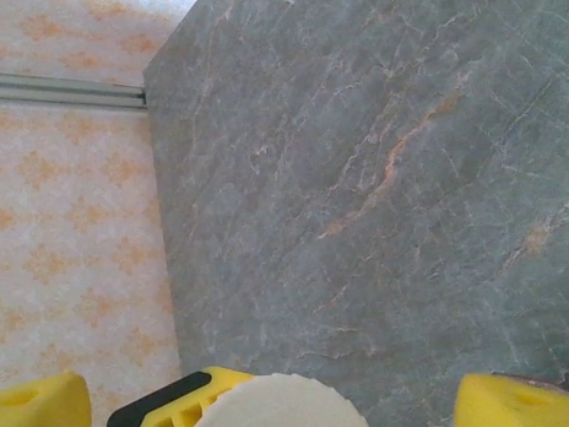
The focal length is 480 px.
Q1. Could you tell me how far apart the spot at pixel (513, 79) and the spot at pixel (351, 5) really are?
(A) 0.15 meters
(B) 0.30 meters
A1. (A) 0.15 meters

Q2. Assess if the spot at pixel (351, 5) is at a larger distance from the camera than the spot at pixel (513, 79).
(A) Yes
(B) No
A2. (A) Yes

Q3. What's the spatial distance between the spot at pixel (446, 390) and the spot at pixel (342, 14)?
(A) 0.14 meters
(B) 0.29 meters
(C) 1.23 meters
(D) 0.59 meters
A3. (B) 0.29 meters

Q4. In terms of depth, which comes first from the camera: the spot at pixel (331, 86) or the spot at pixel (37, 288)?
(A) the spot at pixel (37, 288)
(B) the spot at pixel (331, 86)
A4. (B) the spot at pixel (331, 86)

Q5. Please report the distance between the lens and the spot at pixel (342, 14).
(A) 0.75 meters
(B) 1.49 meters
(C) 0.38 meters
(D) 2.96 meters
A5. (C) 0.38 meters

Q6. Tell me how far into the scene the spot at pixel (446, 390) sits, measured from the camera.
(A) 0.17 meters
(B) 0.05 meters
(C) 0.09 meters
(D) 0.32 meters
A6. (D) 0.32 meters

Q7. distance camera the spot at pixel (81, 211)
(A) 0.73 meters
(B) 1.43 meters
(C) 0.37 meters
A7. (A) 0.73 meters

